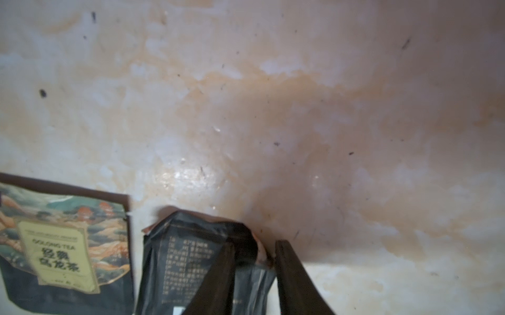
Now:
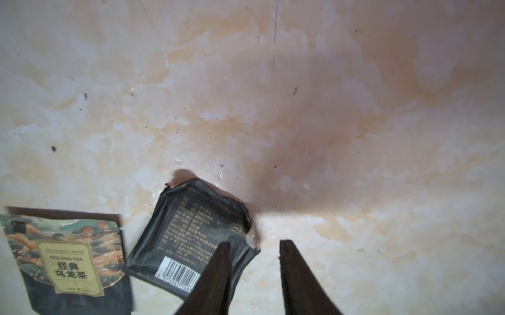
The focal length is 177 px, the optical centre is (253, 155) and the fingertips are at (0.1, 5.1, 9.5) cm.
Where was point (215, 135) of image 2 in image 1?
[275, 102]
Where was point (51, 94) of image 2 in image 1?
[43, 11]
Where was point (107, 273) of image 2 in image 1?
[105, 267]
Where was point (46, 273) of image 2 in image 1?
[27, 260]
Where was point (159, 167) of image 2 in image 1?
[189, 136]
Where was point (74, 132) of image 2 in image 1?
[74, 71]
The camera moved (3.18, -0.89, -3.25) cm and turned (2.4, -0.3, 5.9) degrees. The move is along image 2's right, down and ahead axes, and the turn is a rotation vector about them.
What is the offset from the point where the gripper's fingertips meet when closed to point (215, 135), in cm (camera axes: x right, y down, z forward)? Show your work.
In image 1: (275, 102)
Lens distortion: small
Without the rotation = (275, 102) rotated by (-2.4, 0.3, -5.9) degrees = (271, 108)
Disparity in x = 271 - 215 = 56 px
Pixels from centre = 271 - 253 = 18 px
Depth = (focal length × move right - pixels from centre × move ahead) / disparity = (177 × 3.18 - 18 × (-3.25)) / 56 = (562.86 - (-58.5)) / 56 = 621.36 / 56 = 11.1 cm
Right of the camera = (x - centre x) × depth / focal length = (215 - 253) × 11.1 / 177 = -2.4 cm
Down from the camera = (y - centre y) × depth / focal length = (135 - 155) × 11.1 / 177 = -1.3 cm
Offset = (right, down, depth) - fingertips = (-2.4, -1.3, 11.1) - (0.1, 5.1, 9.5) = (-2.5, -6.4, 1.6) cm
Between the fingers? no
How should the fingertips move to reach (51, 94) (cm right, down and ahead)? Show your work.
In image 1: (43, 11)
Lens distortion: small
Without the rotation = (43, 11) rotated by (-2.4, 0.3, -5.9) degrees = (39, 45)
Disparity in y = 45 - 94 = -49 px
Pixels from centre = 45 - 155 = -110 px
Depth = (focal length × move down - pixels from centre × move ahead) / disparity = (177 × (-0.89) - (-110) × (-3.25)) / (-49) = (-157.53 - 357.5) / (-49) = -515.03 / (-49) = 10.5 cm
Right of the camera ≈ -12.0 cm
Down from the camera ≈ -3.4 cm
Offset = (right, down, depth) - fingertips = (-12.0, -3.4, 10.5) - (0.1, 5.1, 9.5) = (-12.1, -8.5, 1.0) cm
Between the fingers? no
